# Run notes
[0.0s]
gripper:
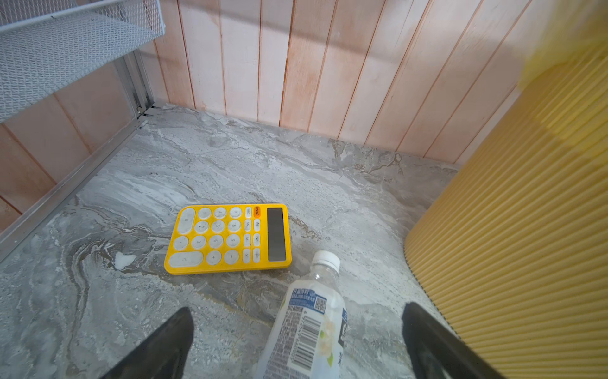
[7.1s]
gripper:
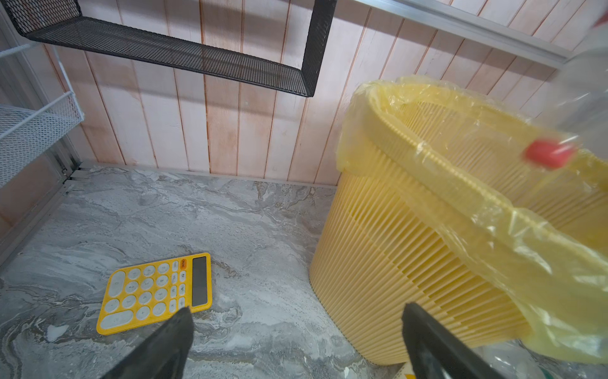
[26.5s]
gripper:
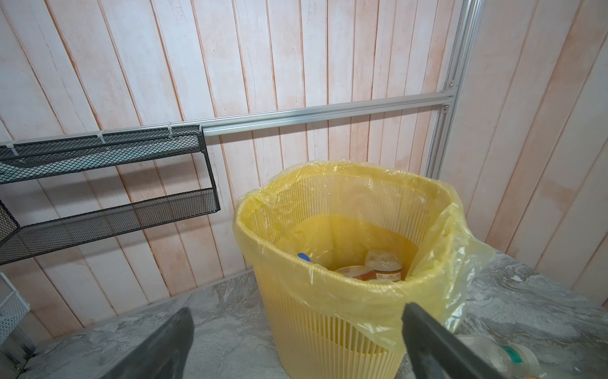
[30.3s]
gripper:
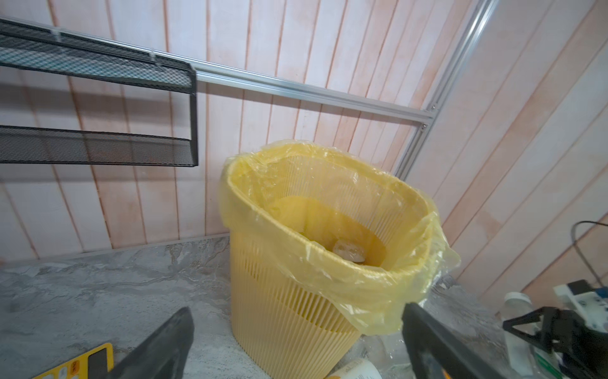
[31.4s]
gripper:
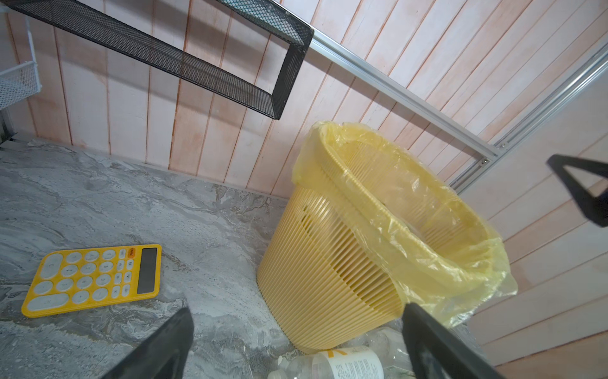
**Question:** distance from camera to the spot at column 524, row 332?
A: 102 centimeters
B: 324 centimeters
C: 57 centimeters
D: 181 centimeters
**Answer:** C

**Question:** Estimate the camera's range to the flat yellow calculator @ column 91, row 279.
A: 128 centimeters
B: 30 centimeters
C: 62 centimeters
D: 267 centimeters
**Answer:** B

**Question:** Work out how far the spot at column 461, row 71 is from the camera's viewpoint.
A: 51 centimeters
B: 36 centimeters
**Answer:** A

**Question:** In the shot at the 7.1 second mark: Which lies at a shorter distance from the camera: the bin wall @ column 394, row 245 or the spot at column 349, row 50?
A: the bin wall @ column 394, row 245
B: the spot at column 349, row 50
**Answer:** A

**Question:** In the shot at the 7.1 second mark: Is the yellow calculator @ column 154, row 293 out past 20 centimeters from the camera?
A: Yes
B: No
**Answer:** A

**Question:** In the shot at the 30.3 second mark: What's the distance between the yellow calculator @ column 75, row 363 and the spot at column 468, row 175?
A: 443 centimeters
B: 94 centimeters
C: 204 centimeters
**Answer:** B

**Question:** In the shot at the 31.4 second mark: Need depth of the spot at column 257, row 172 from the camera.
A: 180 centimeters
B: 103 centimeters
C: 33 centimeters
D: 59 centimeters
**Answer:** D

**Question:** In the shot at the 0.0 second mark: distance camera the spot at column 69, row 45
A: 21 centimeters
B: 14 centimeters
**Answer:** A

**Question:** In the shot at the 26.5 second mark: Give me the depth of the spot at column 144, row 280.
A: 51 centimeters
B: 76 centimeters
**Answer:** A

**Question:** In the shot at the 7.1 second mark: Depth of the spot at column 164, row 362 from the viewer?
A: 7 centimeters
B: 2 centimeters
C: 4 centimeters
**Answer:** A

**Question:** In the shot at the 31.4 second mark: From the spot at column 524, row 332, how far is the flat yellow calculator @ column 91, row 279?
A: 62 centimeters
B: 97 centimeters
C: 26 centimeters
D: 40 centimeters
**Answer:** B

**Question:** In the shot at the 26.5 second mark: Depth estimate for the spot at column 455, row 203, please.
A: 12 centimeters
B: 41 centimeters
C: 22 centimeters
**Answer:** C

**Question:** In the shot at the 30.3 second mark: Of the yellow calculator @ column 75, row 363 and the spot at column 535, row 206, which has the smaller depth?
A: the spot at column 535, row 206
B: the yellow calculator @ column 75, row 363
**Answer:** B

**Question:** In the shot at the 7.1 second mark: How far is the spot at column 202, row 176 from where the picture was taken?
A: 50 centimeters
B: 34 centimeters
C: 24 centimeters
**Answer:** A

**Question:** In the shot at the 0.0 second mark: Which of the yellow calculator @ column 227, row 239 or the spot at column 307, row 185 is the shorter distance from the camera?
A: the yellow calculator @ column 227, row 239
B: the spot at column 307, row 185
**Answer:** A

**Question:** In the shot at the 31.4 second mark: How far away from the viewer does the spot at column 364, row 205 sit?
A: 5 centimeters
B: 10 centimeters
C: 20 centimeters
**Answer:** C

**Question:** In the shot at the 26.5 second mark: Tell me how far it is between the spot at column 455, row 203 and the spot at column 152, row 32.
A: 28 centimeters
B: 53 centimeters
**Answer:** B

